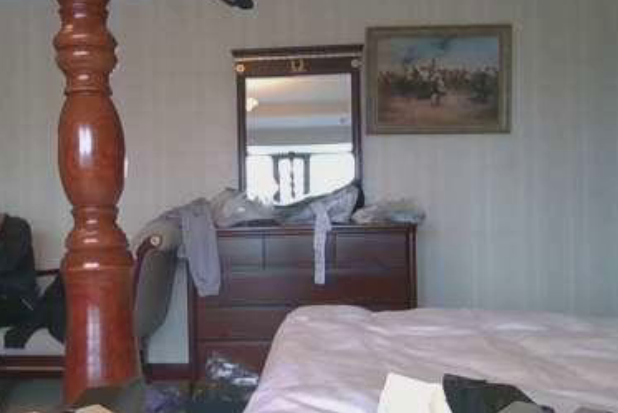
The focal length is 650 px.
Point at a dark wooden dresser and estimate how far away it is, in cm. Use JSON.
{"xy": [370, 259], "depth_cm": 326.6}
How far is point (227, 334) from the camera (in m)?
3.332
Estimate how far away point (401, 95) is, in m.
3.716
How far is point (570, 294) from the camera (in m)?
3.646
